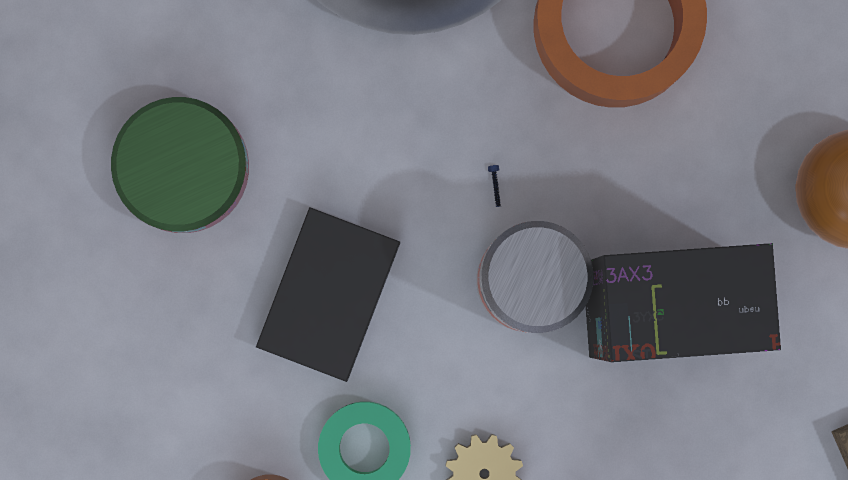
how far away is the box at 328,294 from the camera in this shot
A) 0.69 m
B) 1.35 m
C) 0.36 m
B
How far is it from pixel 514,237 over to the box at 328,294?
A) 0.15 m
B) 0.05 m
C) 0.09 m
D) 0.03 m
A
If you stretched a string from pixel 400,462 straight to the can at 179,165, how long would it be?
A) 0.39 m
B) 0.14 m
C) 0.23 m
C
